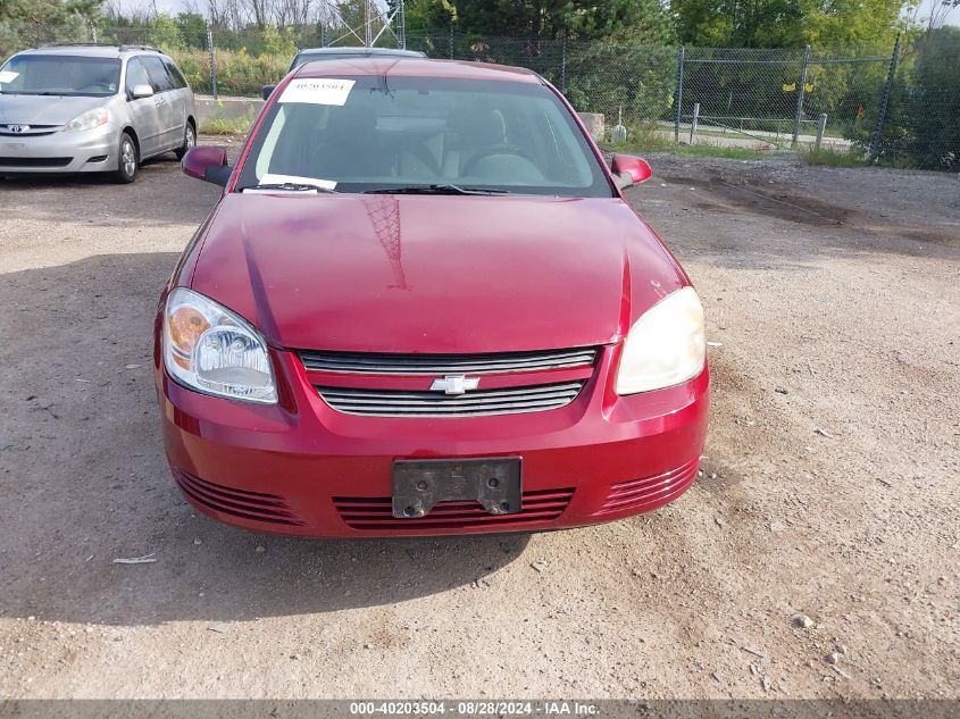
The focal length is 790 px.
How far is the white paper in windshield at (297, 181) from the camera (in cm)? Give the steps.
Edge pixels: (260, 179), (336, 185)
Actual size ~ 31.8 cm
Apparent size = sqrt((336 - 260)**2 + (185 - 179)**2) = 76 px
Depth = focal length * actual size / apparent size = 790 * 31.8 / 76 = 330.6 cm
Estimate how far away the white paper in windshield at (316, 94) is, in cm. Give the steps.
Edge pixels: (284, 89), (350, 93)
Actual size ~ 31.6 cm
Apparent size = sqrt((350 - 284)**2 + (93 - 89)**2) = 66 px
Depth = focal length * actual size / apparent size = 790 * 31.6 / 66 = 378.2 cm
